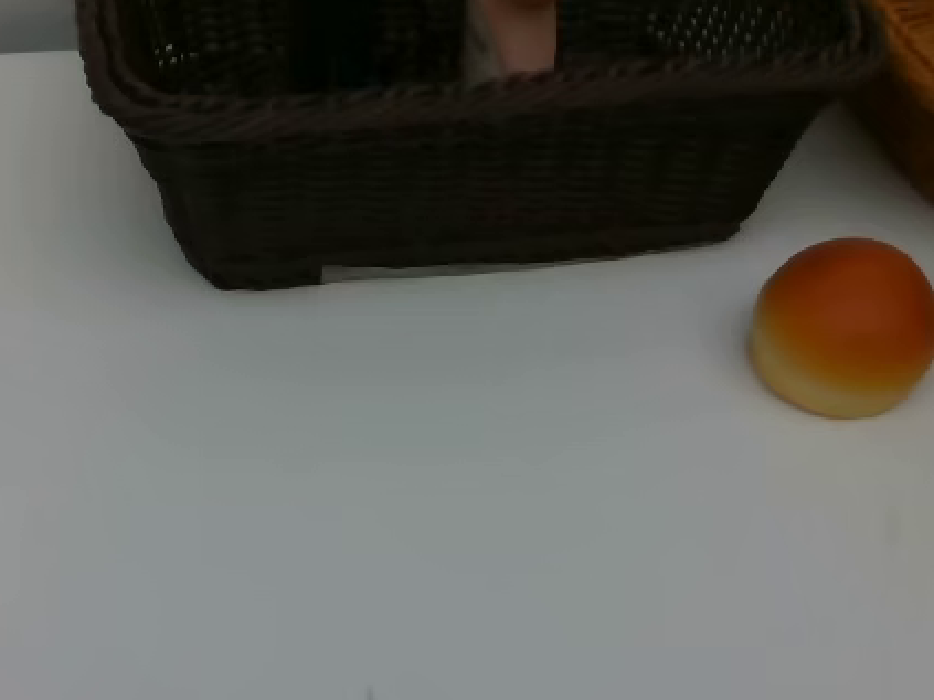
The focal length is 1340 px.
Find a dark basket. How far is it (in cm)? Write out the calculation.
Position in the image: (402, 166)
Edge pixels: (109, 114), (815, 114)
Size in pixels = 815 - 109 = 706 px
Real size ≈ 26.1 cm
Distance = focal length × real size / size in pixels = 1340 × 26.1 / 706 = 49.5 cm
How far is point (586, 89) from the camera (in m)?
0.474
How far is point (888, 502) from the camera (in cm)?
48.6
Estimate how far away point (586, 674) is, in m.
0.436
